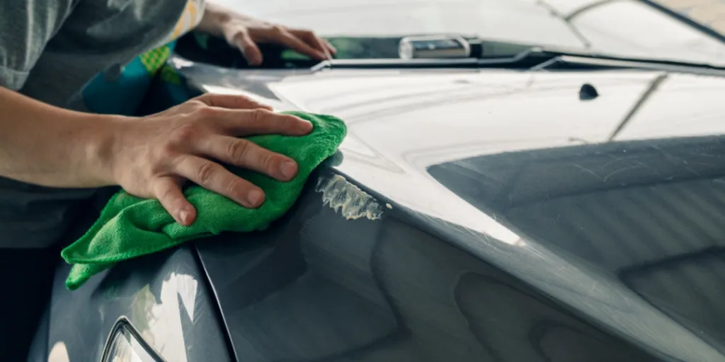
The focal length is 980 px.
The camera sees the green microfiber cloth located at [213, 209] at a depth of 90.9 cm.
